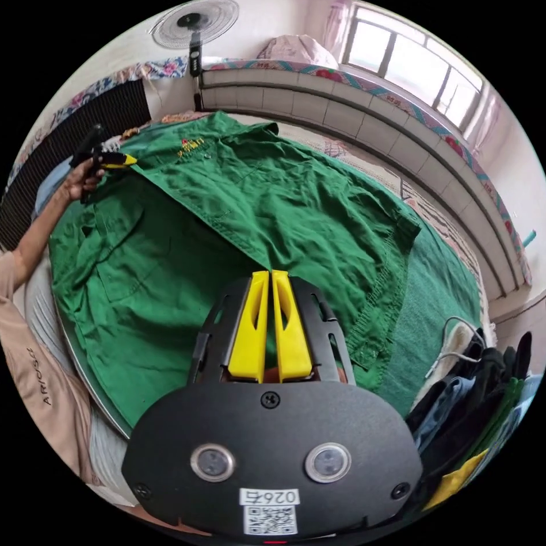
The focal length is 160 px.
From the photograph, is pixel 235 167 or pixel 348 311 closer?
pixel 348 311

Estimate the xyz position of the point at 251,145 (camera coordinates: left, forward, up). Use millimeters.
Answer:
(65, 398, 381)

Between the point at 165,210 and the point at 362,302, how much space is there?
431 mm

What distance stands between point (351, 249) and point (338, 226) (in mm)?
56

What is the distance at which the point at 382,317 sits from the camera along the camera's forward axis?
0.247m

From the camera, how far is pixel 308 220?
0.303 meters

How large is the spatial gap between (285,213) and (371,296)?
22.6 cm

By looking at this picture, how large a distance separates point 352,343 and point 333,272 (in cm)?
12.1

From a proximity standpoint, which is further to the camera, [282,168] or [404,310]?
[282,168]

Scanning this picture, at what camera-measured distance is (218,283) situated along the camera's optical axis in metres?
0.241

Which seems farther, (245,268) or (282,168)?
(282,168)

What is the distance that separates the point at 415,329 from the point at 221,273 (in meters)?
0.398

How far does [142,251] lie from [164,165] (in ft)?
1.020

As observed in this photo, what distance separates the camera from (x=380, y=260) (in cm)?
27.8

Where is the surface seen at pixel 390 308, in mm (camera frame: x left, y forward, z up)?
(-225, 256, -67)

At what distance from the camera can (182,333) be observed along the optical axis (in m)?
0.207

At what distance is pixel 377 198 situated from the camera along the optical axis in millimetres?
348

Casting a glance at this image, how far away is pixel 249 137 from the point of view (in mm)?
402

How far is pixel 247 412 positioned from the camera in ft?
0.134

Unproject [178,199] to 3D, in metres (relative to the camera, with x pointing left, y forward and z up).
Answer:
(0.191, 0.275, 0.149)

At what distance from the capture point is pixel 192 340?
0.207 meters
